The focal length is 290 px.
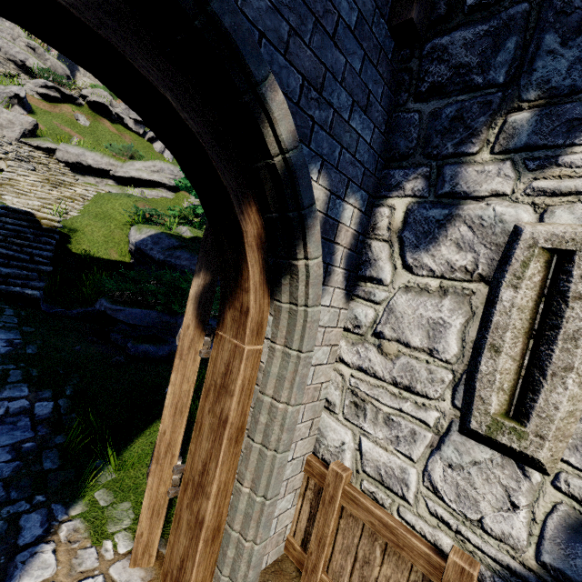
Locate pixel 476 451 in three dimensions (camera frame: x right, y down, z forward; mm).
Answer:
(1300, 1128, 2045)

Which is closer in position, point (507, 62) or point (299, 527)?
point (507, 62)

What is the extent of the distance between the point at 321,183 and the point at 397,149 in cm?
103

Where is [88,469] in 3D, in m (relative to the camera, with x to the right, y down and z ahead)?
(-2.21, 1.95, 3.17)

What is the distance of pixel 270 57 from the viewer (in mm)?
1700

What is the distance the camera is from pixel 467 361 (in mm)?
2145

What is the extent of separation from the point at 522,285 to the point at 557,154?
915 millimetres

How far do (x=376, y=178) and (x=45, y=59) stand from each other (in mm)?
38215

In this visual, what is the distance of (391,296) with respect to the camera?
8.51 ft

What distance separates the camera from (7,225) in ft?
27.9

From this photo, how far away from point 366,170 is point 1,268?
9.32 metres

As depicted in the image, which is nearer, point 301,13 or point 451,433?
point 301,13

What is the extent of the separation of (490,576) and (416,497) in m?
0.55

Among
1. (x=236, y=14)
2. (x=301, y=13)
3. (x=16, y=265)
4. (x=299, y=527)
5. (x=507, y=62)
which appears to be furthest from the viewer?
(x=16, y=265)

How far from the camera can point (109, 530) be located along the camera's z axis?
2.76 m

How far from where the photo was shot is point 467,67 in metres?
2.30

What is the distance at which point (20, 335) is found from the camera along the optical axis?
5652mm

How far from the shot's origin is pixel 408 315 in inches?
97.3

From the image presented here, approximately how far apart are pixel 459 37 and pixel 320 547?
4437 mm

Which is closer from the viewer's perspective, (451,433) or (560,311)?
(560,311)

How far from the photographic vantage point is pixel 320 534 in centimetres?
263

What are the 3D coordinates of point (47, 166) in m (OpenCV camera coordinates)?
(-13.75, -7.02, 16.45)

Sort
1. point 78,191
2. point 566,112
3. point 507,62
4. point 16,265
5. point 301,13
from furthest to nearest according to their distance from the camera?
point 78,191
point 16,265
point 507,62
point 566,112
point 301,13
